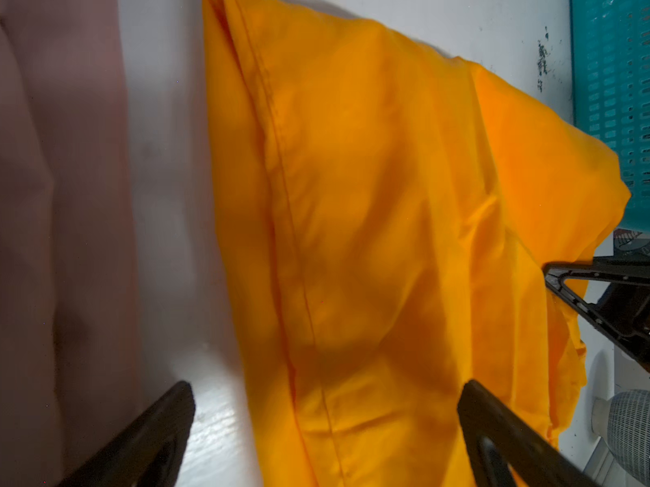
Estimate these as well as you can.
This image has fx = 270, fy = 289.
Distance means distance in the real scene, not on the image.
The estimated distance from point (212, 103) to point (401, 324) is 110 millimetres.
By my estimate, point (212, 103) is 98 millimetres from the camera.
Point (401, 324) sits 117 millimetres from the camera.
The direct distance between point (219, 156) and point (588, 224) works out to 274 millimetres.
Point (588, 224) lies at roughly 217 millimetres from the camera.
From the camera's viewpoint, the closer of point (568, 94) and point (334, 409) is point (334, 409).
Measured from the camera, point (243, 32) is 94 millimetres away.
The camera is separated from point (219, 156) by 99 millimetres.
